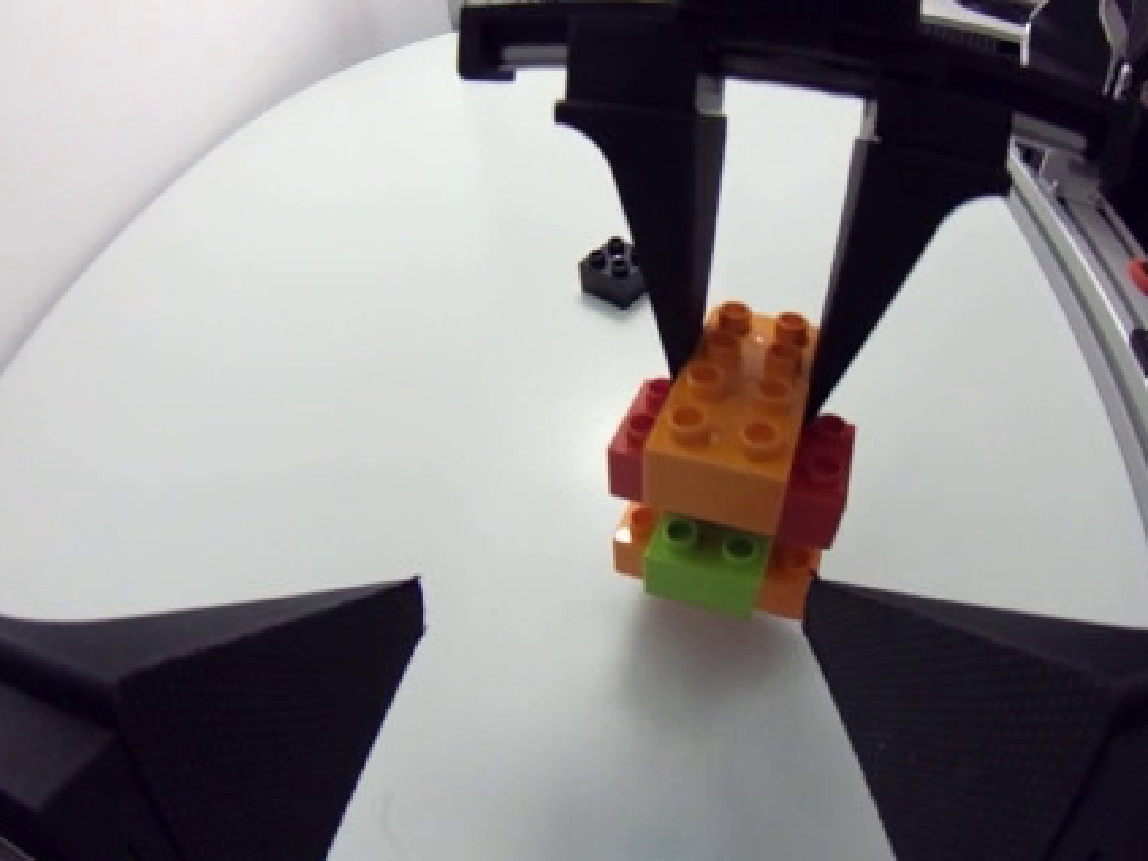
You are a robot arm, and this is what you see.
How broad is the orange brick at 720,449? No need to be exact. That'd be about 3 centimetres.
